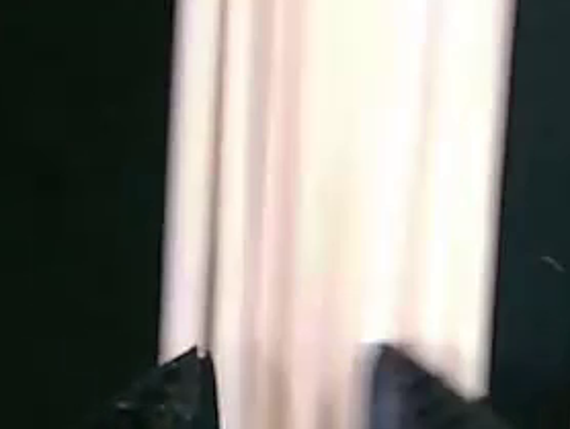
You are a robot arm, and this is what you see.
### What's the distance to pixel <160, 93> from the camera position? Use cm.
~13.4 centimetres

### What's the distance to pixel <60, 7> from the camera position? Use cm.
~13.2 centimetres

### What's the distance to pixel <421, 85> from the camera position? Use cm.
~13.2 centimetres

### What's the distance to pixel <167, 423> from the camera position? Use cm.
~11.5 centimetres

